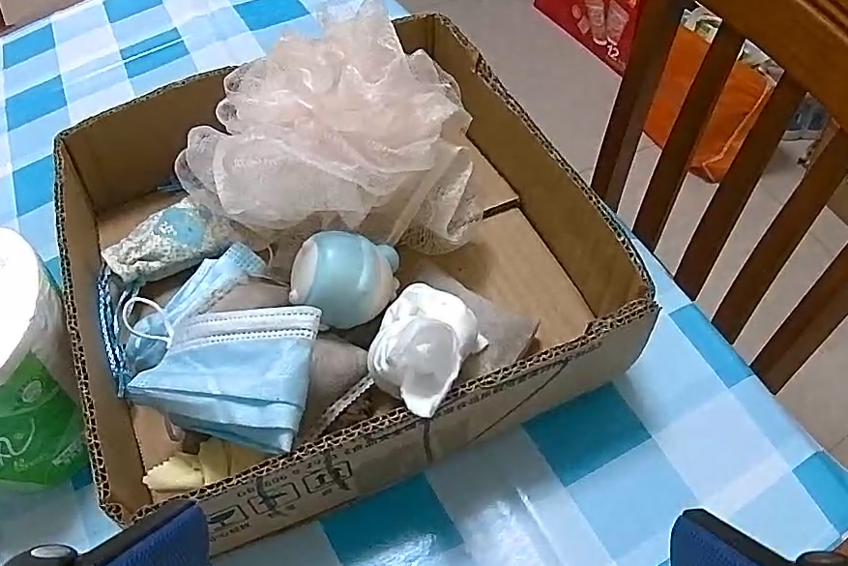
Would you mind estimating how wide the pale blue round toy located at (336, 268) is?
About 4.9 cm, judging by the image.
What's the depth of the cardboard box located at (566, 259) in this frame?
Approximately 37.9 cm.
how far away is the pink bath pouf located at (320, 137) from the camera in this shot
That's 30.8 cm.
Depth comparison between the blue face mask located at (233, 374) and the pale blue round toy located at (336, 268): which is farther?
The pale blue round toy is more distant.
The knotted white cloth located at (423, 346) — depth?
27.8 cm from the camera.
